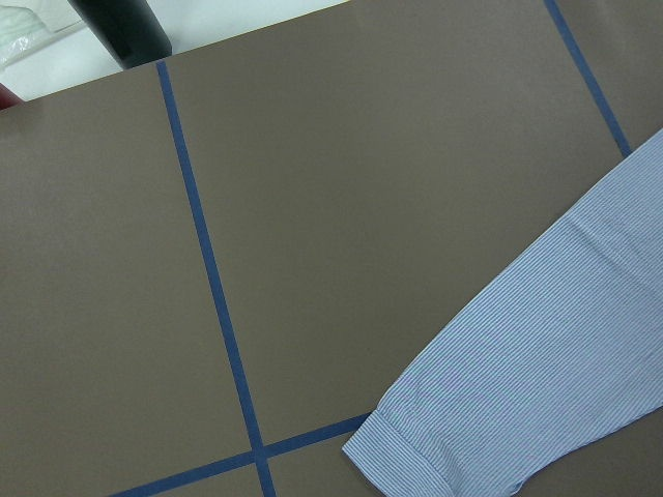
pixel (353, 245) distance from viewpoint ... 0.444 m
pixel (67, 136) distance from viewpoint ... 0.489 m
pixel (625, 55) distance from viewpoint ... 0.472 m
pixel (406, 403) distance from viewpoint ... 0.407 m
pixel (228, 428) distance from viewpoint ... 0.413 m
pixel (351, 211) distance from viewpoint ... 0.452 m
